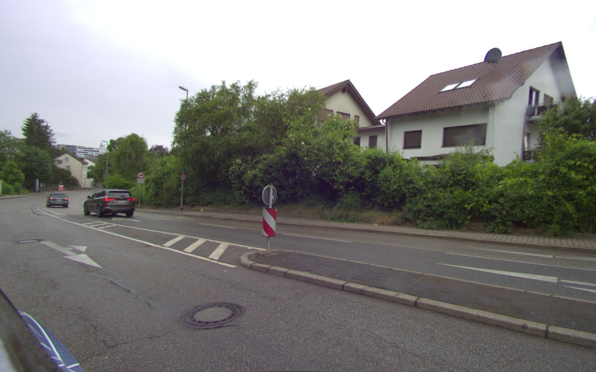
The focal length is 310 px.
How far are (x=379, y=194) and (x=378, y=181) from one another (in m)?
0.79

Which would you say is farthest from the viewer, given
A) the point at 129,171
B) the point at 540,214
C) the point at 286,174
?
the point at 129,171

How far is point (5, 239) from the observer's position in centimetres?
1005

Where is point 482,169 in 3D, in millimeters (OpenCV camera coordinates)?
(7762, -637, 12706)

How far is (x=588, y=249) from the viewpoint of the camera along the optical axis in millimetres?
8622

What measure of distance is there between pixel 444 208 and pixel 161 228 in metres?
11.9

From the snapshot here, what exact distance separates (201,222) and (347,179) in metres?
8.22

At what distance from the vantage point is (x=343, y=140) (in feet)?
61.8

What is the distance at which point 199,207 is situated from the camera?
2541cm

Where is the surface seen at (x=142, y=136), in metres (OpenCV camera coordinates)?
(-24.55, -7.70, 50.18)

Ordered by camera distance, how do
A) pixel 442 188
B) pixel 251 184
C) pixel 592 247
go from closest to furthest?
1. pixel 592 247
2. pixel 442 188
3. pixel 251 184

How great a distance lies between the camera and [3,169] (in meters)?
72.3

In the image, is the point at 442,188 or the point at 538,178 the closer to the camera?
the point at 538,178

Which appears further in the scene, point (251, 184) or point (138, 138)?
point (138, 138)

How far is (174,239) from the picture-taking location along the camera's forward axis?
9.95 m

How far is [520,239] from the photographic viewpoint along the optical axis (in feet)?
33.2

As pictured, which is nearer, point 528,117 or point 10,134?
point 528,117

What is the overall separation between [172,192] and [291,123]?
15102 millimetres

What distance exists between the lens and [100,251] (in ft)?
26.1

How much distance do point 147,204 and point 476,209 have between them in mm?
30613

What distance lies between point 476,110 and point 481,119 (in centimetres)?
68

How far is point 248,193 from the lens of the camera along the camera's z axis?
21.8m

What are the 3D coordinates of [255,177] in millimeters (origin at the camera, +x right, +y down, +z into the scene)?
(-2431, -474, 19912)
